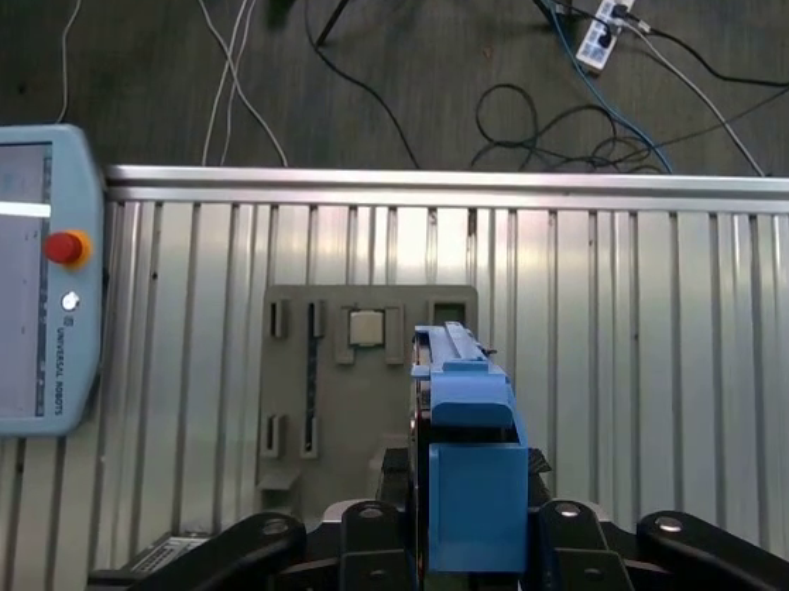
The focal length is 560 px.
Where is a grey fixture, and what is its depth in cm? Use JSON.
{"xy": [291, 380], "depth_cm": 53.6}
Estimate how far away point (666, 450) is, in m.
0.531
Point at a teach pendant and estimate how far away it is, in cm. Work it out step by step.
Position in the image: (33, 282)
Opposite edges: (39, 124), (39, 435)
Span in pixels = 435 - 124 = 311 px
Real span ≈ 29.6 cm
Depth = focal length × real span / span in pixels = 560 × 29.6 / 311 = 53.3 cm
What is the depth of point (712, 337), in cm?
54.1
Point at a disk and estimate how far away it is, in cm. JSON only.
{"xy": [462, 443], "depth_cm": 11.9}
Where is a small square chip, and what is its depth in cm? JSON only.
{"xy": [363, 326], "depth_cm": 53.1}
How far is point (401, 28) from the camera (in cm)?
146.1
